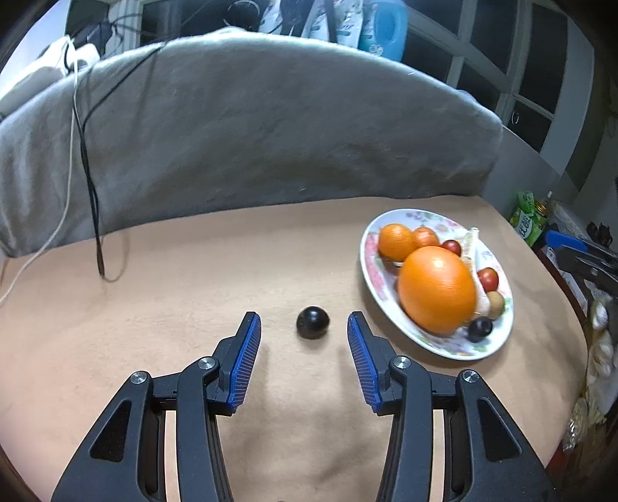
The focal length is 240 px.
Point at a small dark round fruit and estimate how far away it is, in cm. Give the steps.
Position in the image: (312, 323)
Opposite edges: (296, 319), (328, 325)
Span in the image = √((328 - 296)² + (325 - 319)²) = 33 px
Real span ≈ 2.3 cm
Depth = focal length · real span / span in the image = 240 · 2.3 / 33 = 16.7 cm
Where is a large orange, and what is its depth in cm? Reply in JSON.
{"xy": [436, 288], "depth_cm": 14.8}
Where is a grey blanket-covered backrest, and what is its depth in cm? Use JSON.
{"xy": [224, 121], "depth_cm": 18.1}
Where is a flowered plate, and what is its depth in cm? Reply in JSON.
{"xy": [381, 274], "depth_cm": 19.9}
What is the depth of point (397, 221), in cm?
24.3
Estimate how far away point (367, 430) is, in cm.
12.4
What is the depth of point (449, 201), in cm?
35.1
